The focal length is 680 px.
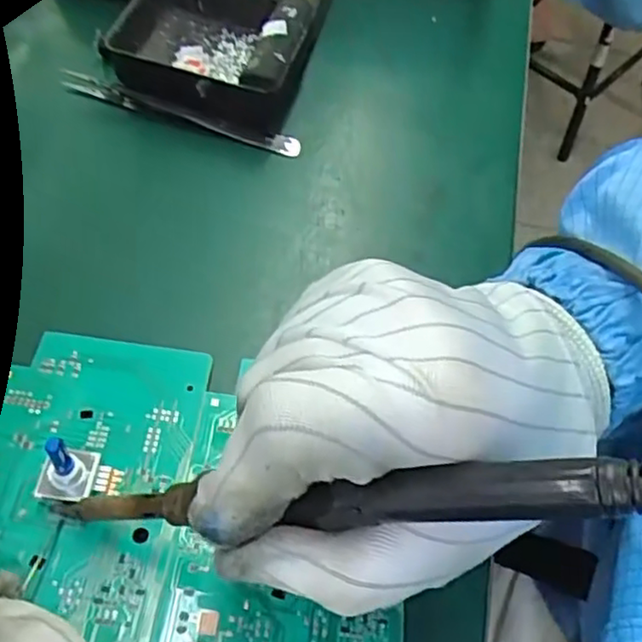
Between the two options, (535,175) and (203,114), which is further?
(535,175)

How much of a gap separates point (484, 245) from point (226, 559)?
0.725 ft

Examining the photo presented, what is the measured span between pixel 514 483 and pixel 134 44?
1.075 feet

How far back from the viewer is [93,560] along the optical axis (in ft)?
0.762

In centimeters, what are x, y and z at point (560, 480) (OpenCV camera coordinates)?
(5.1, 3.4, 14.6)

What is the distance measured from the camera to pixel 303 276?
317 mm

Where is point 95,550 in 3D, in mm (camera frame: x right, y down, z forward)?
(-77, 79, 234)

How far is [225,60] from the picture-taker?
387 millimetres

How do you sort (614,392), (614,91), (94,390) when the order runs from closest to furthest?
1. (614,392)
2. (94,390)
3. (614,91)

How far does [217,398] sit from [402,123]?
0.193 meters

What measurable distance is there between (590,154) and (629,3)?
0.368 meters

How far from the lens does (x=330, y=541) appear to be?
17.4 cm

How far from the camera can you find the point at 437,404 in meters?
0.155

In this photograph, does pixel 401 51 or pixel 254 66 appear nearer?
pixel 254 66

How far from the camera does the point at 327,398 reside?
0.501ft

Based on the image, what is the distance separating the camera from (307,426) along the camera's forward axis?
15.0 centimetres

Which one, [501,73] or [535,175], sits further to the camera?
[535,175]

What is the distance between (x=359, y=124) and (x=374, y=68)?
64mm

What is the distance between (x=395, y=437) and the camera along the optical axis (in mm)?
155

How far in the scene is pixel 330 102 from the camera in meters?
0.386

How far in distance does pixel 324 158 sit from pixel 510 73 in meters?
0.138

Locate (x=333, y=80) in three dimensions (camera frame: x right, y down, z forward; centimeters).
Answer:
(0.7, -14.1, 40.0)

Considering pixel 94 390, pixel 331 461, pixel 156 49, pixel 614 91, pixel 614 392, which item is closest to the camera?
pixel 331 461
